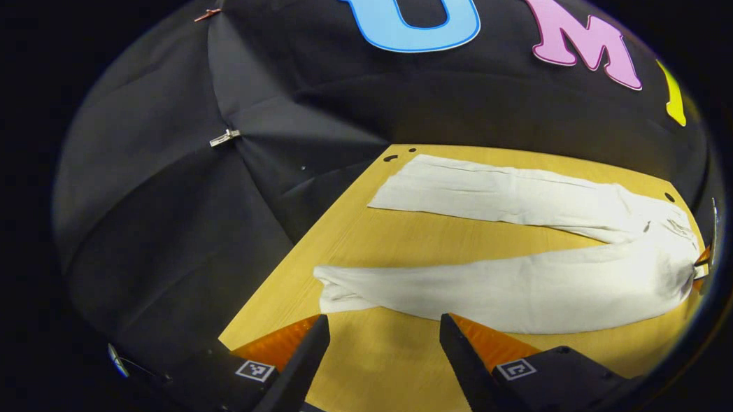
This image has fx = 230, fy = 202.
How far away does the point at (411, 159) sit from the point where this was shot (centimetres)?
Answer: It's 58.5 cm away.
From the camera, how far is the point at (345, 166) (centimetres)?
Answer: About 74.2 cm from the camera.
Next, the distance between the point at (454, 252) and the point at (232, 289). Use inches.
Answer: It's about 29.9 in.
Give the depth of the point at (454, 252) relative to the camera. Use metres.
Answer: About 0.301 m.
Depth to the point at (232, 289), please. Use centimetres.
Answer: The depth is 65.3 cm.
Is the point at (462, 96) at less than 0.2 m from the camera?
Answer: no
